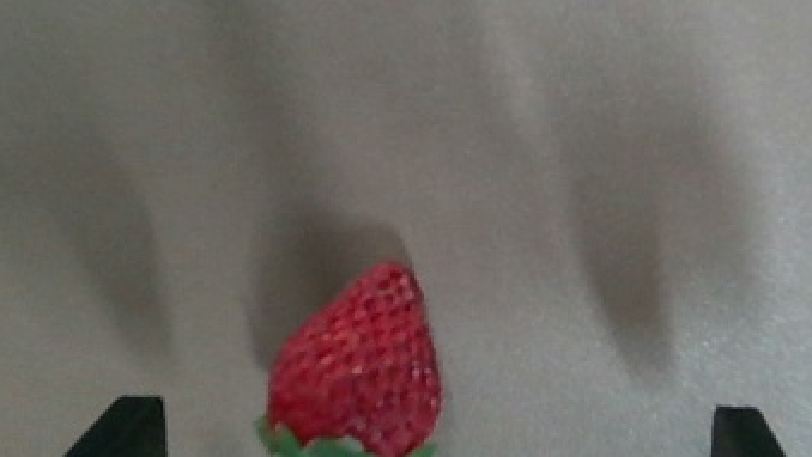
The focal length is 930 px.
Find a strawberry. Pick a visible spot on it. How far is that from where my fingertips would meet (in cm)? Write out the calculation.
Where the fingertips would meet: pixel (440, 456), depth ≈ 16.4 cm
Strawberry: pixel (358, 374), depth ≈ 15.0 cm
Ahead = object depth − fingertip depth = 15.0 − 16.4 = -1.4 cm
Right of the fingertips ≈ -1.2 cm
Down from the fingertips ≈ -1.9 cm
Total distance = √(ahead² + right² + down²) = √((-1.4)² + (-1.2)² + (-1.9)²) = 2.6 cm
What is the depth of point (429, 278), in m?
0.169
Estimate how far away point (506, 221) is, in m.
0.167
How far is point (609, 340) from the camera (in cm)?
17.0
